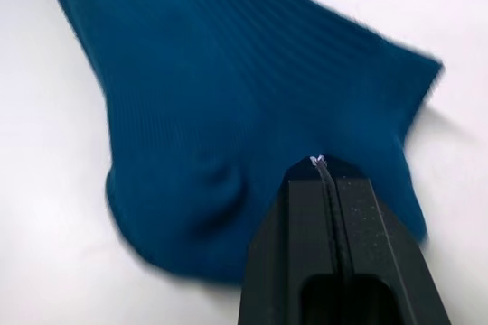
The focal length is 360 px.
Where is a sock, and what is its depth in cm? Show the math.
Location: (231, 78)
Edge pixels: (106, 108), (389, 41)
Size in the image = √((389 - 106)² + (108 - 41)²) = 291 px
Physical size ≈ 9.3 cm
Distance = focal length · physical size / size in the image = 360 · 9.3 / 291 = 11.5 cm
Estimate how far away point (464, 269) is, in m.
0.094
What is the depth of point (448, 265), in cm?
9.4
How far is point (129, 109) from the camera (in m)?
0.112
